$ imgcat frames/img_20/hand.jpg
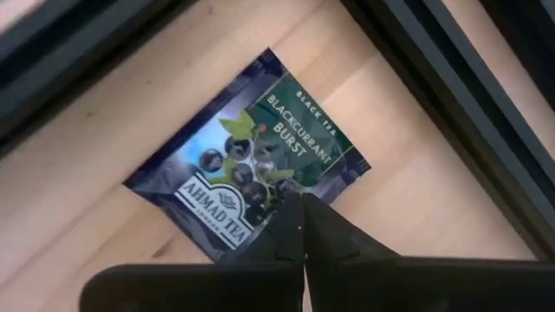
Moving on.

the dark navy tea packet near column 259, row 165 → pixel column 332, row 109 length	0.039m
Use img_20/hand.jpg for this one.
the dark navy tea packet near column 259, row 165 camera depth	0.113m
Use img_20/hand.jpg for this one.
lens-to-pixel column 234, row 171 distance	0.111m
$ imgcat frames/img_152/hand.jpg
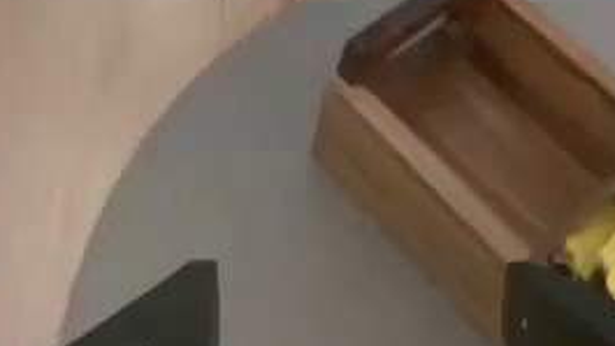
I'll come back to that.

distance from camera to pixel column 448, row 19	0.255m
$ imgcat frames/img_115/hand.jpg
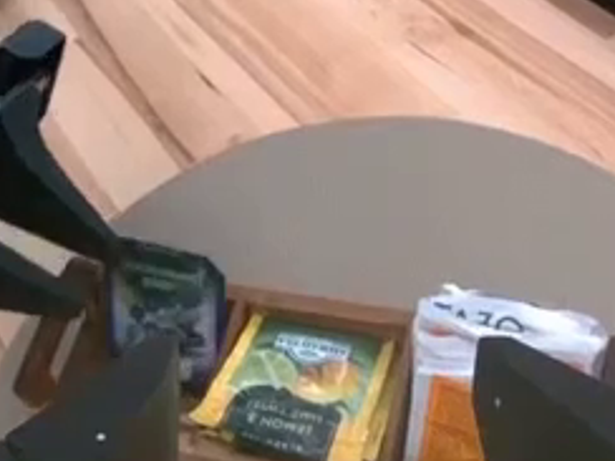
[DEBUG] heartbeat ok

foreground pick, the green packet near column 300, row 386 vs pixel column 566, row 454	pixel column 566, row 454
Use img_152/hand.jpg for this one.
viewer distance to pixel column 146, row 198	0.262m
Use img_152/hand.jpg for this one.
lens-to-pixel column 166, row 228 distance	0.258m
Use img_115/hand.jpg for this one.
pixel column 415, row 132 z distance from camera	0.456m
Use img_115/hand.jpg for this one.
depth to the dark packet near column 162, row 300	0.342m
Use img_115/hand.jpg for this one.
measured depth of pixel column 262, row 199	0.449m
